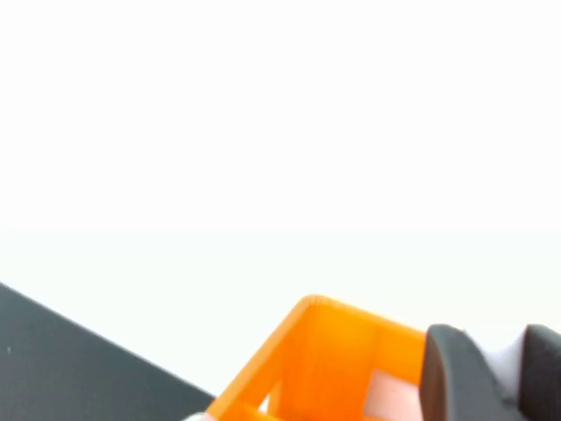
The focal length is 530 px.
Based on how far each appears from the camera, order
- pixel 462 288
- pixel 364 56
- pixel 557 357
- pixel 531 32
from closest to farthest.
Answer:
pixel 557 357, pixel 531 32, pixel 364 56, pixel 462 288

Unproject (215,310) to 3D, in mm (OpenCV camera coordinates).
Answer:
(-40, 56, 332)

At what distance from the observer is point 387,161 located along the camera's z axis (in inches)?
9.65

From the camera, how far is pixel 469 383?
0.089m

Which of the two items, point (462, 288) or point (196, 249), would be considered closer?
point (462, 288)

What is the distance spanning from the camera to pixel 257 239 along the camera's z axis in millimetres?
296

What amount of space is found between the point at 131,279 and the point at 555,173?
0.847 ft

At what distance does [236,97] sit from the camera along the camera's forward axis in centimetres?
26.8

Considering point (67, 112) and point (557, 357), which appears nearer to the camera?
point (557, 357)

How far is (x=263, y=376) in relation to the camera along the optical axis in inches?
8.74

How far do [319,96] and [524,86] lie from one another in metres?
0.086

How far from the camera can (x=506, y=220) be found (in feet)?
0.759

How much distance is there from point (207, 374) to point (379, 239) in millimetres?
165

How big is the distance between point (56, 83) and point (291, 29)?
6.24 inches

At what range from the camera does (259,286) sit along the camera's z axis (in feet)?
1.011

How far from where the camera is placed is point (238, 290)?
0.317 meters

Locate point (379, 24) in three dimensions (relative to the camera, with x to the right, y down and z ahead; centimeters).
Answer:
(4.2, -8.3, 22.5)

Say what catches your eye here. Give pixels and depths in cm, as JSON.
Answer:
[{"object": "holder", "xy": [324, 350], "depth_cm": 26.0}]
